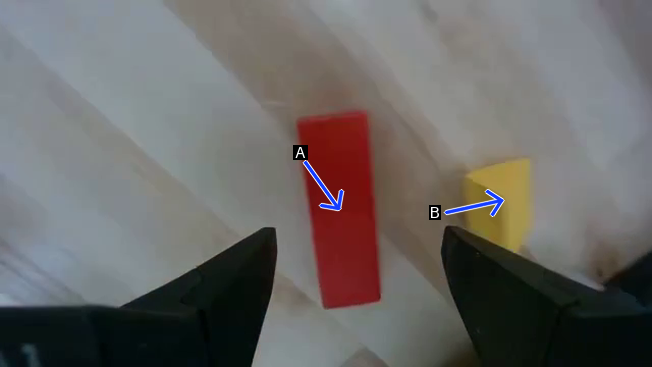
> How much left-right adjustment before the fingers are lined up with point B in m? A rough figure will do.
0.06 meters to the right.
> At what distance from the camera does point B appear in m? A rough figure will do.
0.13 meters.
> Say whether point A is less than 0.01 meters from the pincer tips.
No.
